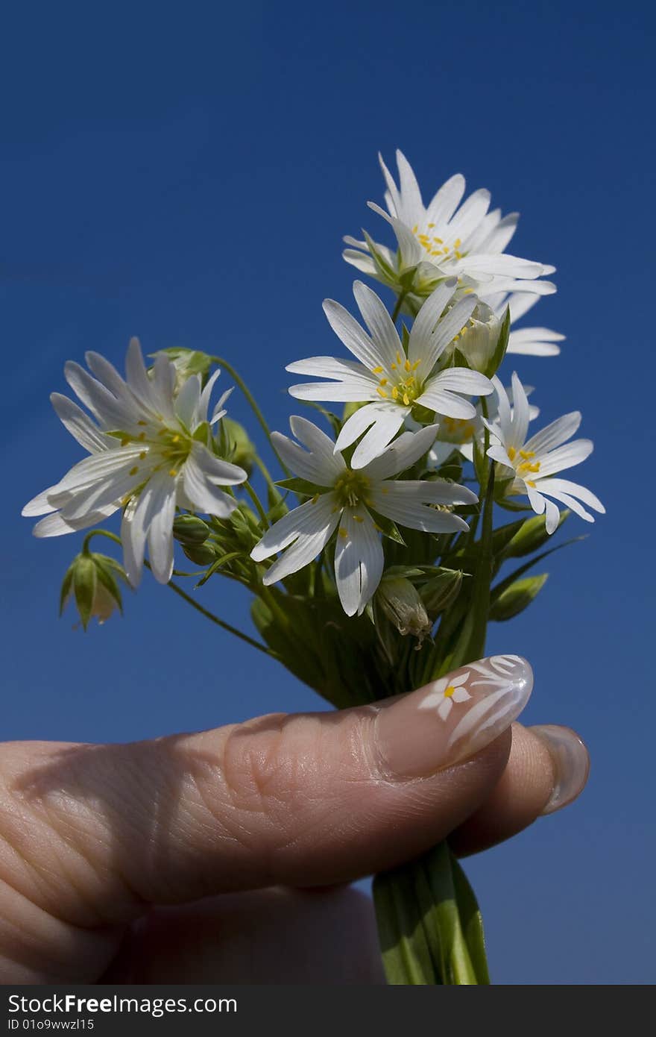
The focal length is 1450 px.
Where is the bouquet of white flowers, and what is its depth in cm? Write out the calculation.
Pixel: (352, 507)
Edges: (384, 165), (390, 980)
Size in the image = √((390 − 384)² + (980 − 165)²) = 815 px
Real size ≈ 9.6 cm
Distance from the camera = focal length × real size / size in the image = 1450 × 9.6 / 815 = 17.1 cm
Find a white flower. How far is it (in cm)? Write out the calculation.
Pixel: (137, 457)
Edges: (130, 582), (137, 342)
Size in the image = √((137 − 130)² + (582 − 342)²) = 240 px
Real size ≈ 2.6 cm
Distance from the camera = focal length × real size / size in the image = 1450 × 2.6 / 240 = 15.7 cm
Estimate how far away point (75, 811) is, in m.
0.176
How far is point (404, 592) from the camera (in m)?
0.165
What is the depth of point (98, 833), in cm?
17.5
